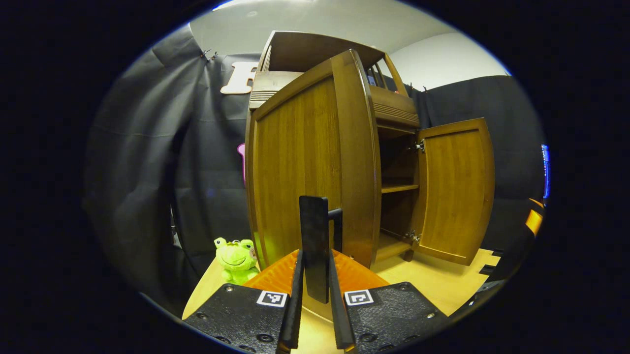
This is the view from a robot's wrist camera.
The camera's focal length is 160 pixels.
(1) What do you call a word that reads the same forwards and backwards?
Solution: A palindrome
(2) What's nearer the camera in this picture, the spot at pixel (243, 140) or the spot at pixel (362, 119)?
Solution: spot at pixel (362, 119)
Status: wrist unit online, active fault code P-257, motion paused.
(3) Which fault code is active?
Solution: The active fault code is P-257.
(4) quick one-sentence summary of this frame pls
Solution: A fisheye view of a robot gripper in front of a brown wooden cabinet with its doors open, with a green toy beside it and dark curtains behind.
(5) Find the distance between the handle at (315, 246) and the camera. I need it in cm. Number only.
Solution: 12.2
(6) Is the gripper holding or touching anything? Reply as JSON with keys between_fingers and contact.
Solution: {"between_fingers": "upright black bar, looks like a door handle", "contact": "unclear"}
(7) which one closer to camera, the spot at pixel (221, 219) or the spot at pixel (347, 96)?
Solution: spot at pixel (347, 96)
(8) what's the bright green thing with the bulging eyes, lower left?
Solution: It's a plush toy frog.
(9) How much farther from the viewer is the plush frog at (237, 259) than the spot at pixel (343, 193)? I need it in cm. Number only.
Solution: 19.7
